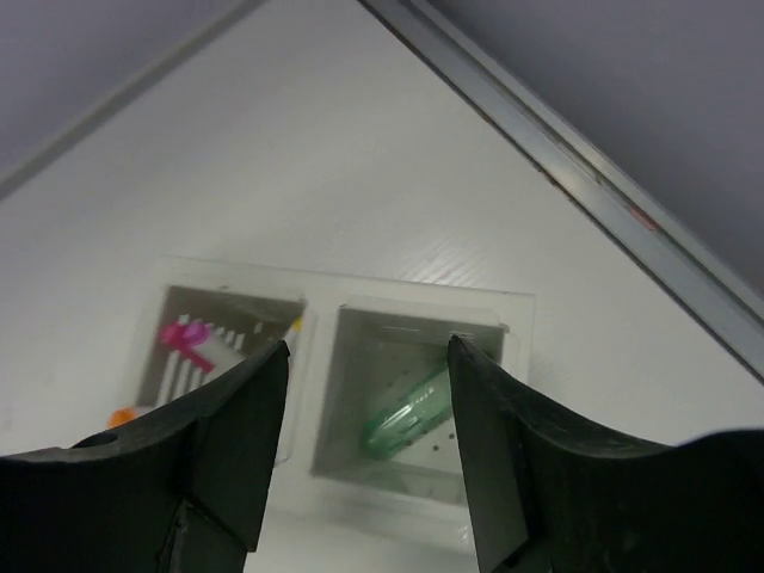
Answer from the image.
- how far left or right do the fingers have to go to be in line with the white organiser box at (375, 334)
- My estimate is 0.1 cm to the right.
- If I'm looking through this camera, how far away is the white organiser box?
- Maybe 24.1 cm.
